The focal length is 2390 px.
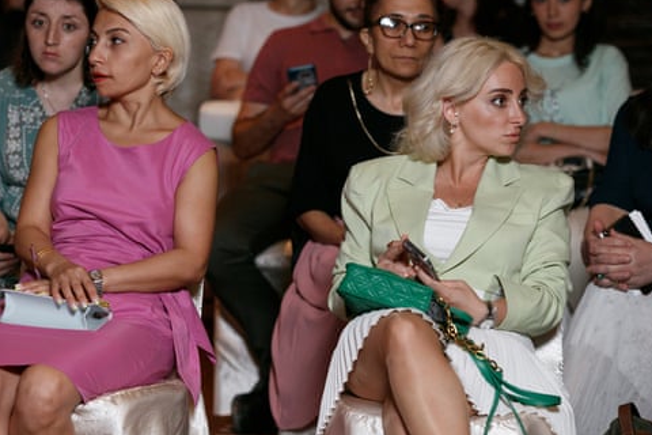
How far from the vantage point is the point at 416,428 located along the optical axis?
4941 mm

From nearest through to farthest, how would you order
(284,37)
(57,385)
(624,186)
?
(57,385) → (624,186) → (284,37)

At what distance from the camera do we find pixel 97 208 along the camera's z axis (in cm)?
567

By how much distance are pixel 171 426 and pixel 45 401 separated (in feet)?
1.39

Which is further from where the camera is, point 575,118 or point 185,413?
point 575,118

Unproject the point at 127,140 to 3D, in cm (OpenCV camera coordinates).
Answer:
(-48, -19, 578)

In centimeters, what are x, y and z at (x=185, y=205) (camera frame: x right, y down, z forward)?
(-33, -3, 561)

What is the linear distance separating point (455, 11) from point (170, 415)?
3.54 m

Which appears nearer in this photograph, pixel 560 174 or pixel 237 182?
pixel 560 174

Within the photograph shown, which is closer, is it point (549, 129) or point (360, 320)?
point (360, 320)

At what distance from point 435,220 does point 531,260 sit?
272 millimetres

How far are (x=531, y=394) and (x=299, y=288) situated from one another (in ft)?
5.32

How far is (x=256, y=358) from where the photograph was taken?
7.76 meters

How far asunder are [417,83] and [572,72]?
206cm

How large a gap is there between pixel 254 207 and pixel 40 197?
208 centimetres

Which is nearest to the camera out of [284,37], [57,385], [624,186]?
[57,385]

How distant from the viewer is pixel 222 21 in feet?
36.6

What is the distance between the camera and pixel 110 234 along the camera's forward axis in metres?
5.67

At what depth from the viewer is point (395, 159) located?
19.5 ft

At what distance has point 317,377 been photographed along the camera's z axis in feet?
21.7

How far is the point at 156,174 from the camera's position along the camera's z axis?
5.67 m

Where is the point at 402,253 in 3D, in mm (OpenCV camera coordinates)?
(177, 83, 5522)

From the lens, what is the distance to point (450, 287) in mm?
5331
